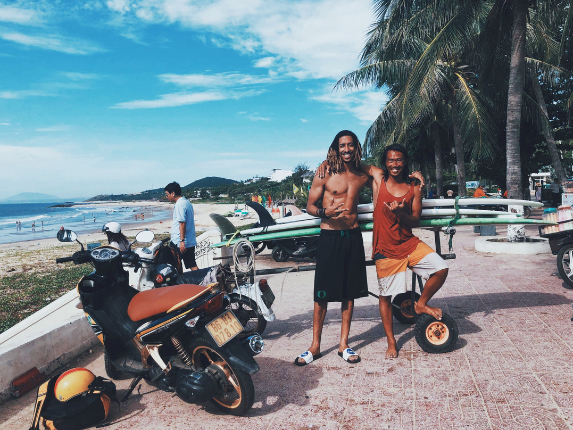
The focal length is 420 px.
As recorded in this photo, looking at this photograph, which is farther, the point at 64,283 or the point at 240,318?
the point at 64,283

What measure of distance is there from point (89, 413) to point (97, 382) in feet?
0.75

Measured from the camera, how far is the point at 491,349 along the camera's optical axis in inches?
156

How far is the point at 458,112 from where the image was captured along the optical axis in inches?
712

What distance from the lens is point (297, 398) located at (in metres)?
3.30

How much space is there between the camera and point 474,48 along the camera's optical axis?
37.2 ft

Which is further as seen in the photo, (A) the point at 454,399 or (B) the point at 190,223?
(B) the point at 190,223

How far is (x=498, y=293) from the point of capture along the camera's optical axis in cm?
596

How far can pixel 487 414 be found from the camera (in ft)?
9.35

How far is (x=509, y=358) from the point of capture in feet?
12.2

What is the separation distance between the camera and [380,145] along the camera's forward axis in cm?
2175

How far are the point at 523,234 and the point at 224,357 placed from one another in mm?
9164

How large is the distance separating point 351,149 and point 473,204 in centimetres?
170

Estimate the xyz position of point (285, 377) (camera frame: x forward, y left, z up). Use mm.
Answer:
(3697, 5, -1444)

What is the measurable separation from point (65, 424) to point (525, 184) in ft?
83.5

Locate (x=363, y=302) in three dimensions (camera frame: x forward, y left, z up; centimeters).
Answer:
(619, -114, -129)

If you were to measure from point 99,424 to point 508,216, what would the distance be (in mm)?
4454

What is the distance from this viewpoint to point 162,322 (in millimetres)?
3056

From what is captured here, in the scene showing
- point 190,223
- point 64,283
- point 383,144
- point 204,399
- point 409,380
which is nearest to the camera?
point 204,399

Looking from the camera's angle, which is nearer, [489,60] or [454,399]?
[454,399]

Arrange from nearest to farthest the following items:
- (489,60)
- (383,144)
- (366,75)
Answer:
(489,60) < (366,75) < (383,144)

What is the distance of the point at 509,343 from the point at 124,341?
3623 mm

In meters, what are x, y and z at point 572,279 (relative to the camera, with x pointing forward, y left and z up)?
(5.99, -4.12, -0.92)
